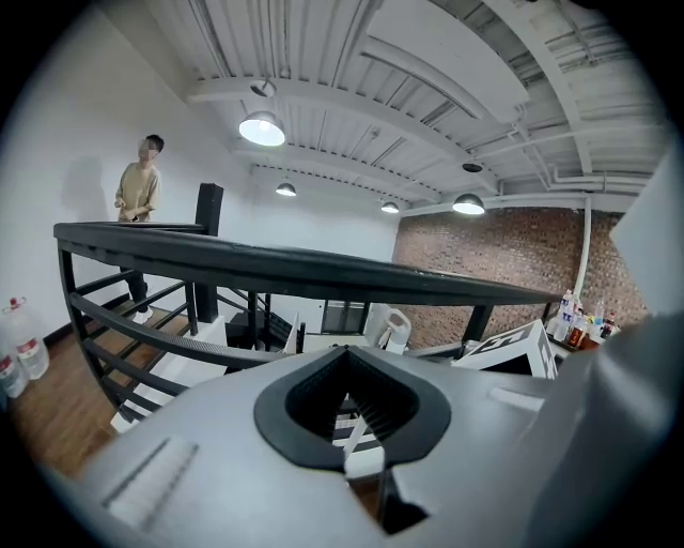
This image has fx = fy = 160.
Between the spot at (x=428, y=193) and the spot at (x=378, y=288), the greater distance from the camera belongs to the spot at (x=428, y=193).
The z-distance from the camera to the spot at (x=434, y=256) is 4.3 metres.
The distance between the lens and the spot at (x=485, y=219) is 2.8 metres.
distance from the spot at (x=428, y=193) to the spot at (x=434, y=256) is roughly 1.8 metres
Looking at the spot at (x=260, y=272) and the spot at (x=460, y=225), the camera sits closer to the spot at (x=260, y=272).
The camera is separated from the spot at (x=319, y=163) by 3.3 metres.
